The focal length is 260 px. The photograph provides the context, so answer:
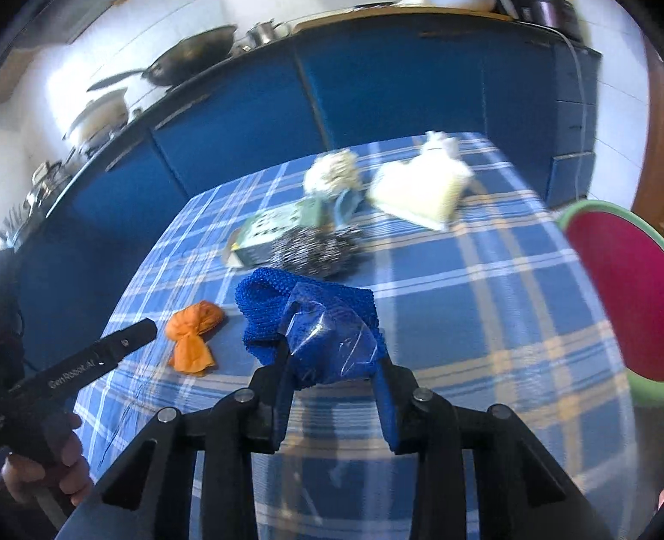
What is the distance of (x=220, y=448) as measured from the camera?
0.051m

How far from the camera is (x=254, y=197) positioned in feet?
1.213

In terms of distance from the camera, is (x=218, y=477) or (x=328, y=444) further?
(x=328, y=444)

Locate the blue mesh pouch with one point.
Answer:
(310,319)

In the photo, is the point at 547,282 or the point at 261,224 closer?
the point at 547,282

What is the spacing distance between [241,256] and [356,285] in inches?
4.46

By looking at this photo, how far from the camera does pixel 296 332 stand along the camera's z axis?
10.7 cm

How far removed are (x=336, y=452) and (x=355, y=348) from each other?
0.213 ft

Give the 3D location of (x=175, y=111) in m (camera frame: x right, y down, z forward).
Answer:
(-0.357, -0.365, 0.443)

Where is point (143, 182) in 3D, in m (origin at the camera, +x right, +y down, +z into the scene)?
(-0.492, -0.232, 0.529)

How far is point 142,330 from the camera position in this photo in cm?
16.1

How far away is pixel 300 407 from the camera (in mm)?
139

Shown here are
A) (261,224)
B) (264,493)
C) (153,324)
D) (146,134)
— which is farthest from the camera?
(146,134)

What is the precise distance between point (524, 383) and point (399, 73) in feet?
2.134

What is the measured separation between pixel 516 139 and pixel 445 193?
762 mm

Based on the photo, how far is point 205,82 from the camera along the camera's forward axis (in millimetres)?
421

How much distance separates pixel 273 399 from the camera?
7.4 cm

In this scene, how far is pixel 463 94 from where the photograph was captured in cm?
52.5
